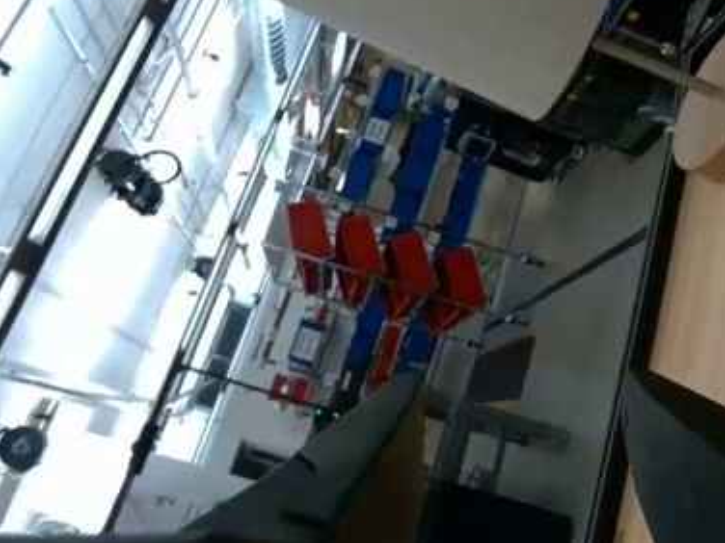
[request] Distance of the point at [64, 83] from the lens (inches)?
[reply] 147.2
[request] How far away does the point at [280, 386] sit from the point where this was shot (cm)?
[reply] 454.9
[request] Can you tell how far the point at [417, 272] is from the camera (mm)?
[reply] 3820
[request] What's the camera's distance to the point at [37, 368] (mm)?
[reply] 3902
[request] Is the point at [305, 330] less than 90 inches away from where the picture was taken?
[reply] no
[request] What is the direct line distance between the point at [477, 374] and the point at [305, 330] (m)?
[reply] 1.290
